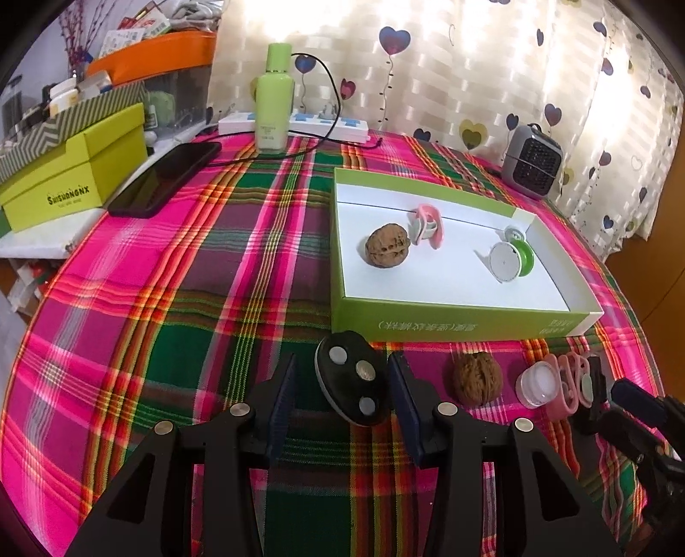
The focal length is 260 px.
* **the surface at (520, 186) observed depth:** 38.2 cm.
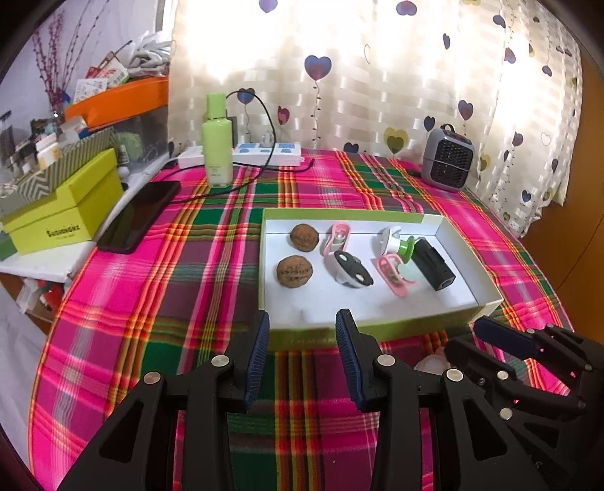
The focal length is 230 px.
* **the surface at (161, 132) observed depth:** 43.2 cm.
